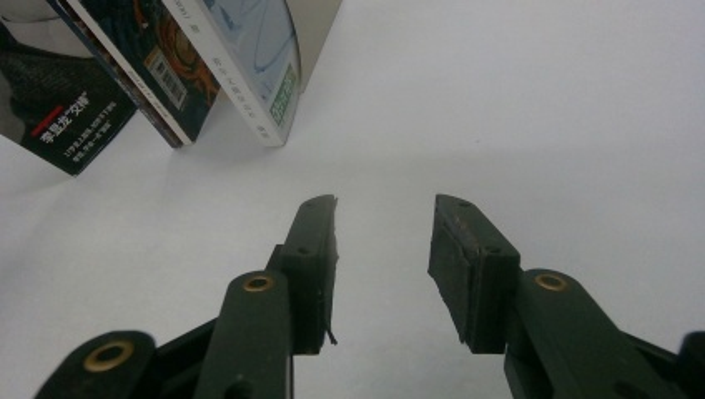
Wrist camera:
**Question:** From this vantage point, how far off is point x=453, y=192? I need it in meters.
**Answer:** Approx. 0.19 m.

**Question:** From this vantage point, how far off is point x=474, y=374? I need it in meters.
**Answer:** Approx. 0.14 m.

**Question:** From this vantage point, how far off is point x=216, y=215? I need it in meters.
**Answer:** Approx. 0.23 m.

